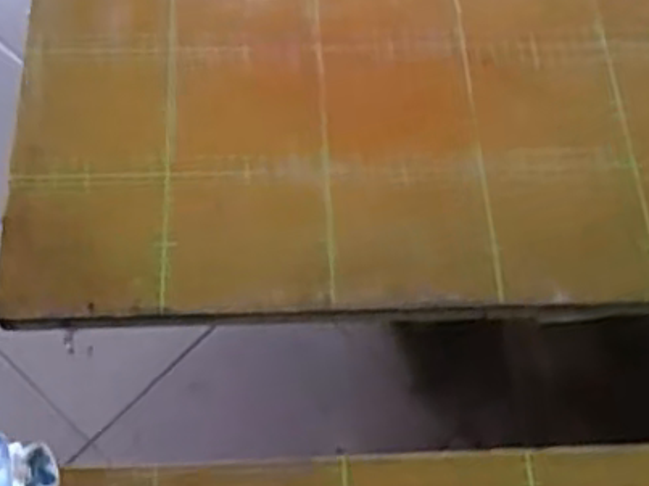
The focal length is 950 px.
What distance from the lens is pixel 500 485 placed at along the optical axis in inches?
19.74

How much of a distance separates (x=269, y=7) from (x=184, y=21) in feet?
0.20

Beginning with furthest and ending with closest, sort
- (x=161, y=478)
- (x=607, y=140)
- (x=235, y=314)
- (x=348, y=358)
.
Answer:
(x=348, y=358) → (x=607, y=140) → (x=235, y=314) → (x=161, y=478)

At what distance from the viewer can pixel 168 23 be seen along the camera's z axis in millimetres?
625

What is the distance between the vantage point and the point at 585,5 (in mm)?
669

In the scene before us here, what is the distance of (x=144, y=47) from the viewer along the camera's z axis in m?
0.62

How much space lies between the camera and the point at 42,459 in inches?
17.17

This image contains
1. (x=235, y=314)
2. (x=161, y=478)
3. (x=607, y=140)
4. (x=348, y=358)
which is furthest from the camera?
(x=348, y=358)

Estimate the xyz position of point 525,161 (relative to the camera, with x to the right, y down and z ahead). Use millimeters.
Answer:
(130, -53, 616)

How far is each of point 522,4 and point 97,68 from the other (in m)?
0.30

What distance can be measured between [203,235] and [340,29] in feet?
0.58

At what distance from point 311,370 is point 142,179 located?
0.94 m

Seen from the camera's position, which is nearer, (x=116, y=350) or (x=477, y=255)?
(x=477, y=255)

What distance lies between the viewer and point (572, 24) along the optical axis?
66.0 centimetres

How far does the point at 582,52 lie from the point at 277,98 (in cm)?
20.9

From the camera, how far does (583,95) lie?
620 mm

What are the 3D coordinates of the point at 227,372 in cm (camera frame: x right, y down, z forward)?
(-15.4, 20.7, 152.9)

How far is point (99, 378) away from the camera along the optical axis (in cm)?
152.7

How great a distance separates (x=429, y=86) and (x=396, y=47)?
1.48 inches

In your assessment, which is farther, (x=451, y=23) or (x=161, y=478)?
(x=451, y=23)

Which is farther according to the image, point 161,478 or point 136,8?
point 136,8

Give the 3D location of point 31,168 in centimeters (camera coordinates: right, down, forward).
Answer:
(-17.7, -4.6, 57.6)

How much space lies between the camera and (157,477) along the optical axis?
50.0 cm
